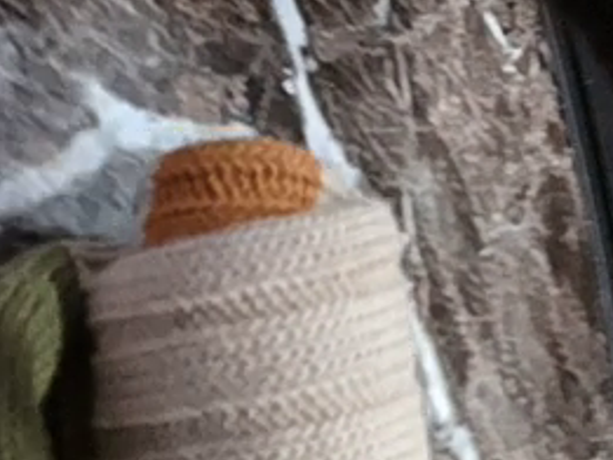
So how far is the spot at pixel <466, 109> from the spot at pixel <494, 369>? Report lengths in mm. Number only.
55
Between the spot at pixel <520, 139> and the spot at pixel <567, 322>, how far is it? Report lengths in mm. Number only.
45
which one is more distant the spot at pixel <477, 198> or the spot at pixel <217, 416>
spot at pixel <477, 198>
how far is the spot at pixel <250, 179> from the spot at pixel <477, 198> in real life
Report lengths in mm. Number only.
95
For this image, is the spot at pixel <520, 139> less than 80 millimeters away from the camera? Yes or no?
no
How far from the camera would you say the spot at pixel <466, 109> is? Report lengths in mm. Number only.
169
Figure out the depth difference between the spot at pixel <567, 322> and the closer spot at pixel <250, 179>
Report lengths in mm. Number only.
105
